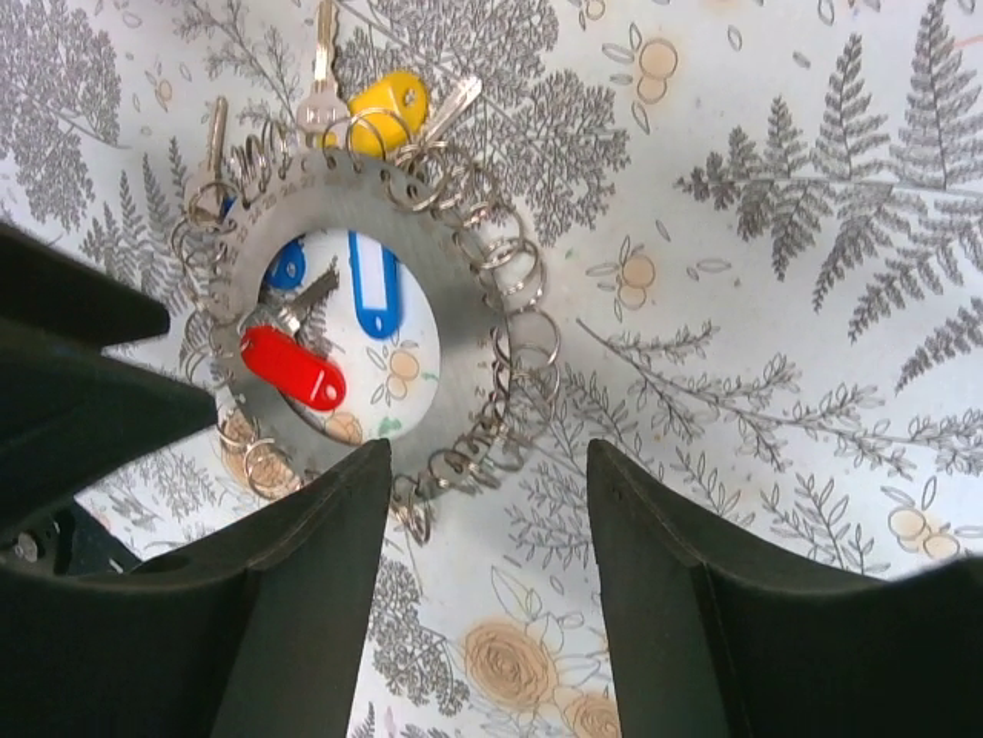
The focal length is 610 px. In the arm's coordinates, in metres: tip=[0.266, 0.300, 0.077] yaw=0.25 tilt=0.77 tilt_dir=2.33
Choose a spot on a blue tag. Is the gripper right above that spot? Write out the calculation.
Blue tag: at (374, 262)
Going straight down, the gripper lands at: (568, 395)
Offset right in the image ≈ -0.075 m
Offset up in the image ≈ 0.044 m
Image right, in the arm's axes = (cos(yaw), sin(yaw)) = (cos(0.25), sin(0.25)) = (0.969, 0.247)
Image up, in the arm's axes = (-sin(yaw), cos(yaw)) = (-0.247, 0.969)
Move = offset right × image right + offset up × image up = -0.075 × (0.969, 0.247) + 0.044 × (-0.247, 0.969) = (-0.084, 0.024) m
Target = tip + move = (0.266, 0.300) + (-0.084, 0.024) = (0.182, 0.324) m
Length of the move = √((-0.084)² + 0.024²) = 0.087 m
Lined up (within 0.02 m)? 0.087 ≥ 0.02, so no
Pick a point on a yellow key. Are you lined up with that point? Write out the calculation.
Yellow key: at (401, 93)
Going straight down, the gripper lands at: (568, 395)
Offset right in the image ≈ -0.060 m
Offset up in the image ≈ 0.101 m
Image right, in the arm's axes = (cos(yaw), sin(yaw)) = (cos(0.25), sin(0.25)) = (0.969, 0.247)
Image up, in the arm's axes = (-sin(yaw), cos(yaw)) = (-0.247, 0.969)
Move = offset right × image right + offset up × image up = -0.060 × (0.969, 0.247) + 0.101 × (-0.247, 0.969) = (-0.083, 0.083) m
Target = tip + move = (0.266, 0.300) + (-0.083, 0.083) = (0.183, 0.383) m
Length of the move = √((-0.083)² + 0.083²) = 0.117 m
Lined up (within 0.02 m)? 0.117 ≥ 0.02, so no
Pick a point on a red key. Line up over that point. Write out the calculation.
Red key: at (274, 357)
Going straight down, the gripper lands at: (568, 395)
Offset right in the image ≈ -0.124 m
Offset up in the image ≈ 0.005 m
Image right, in the arm's axes = (cos(yaw), sin(yaw)) = (cos(0.25), sin(0.25)) = (0.969, 0.247)
Image up, in the arm's axes = (-sin(yaw), cos(yaw)) = (-0.247, 0.969)
Move = offset right × image right + offset up × image up = -0.124 × (0.969, 0.247) + 0.005 × (-0.247, 0.969) = (-0.121, -0.026) m
Target = tip + move = (0.266, 0.300) + (-0.121, -0.026) = (0.145, 0.274) m
Length of the move = √((-0.121)² + (-0.026)²) = 0.124 m
Lined up to begin with (within 0.02 m)? 0.124 ≥ 0.02, so no
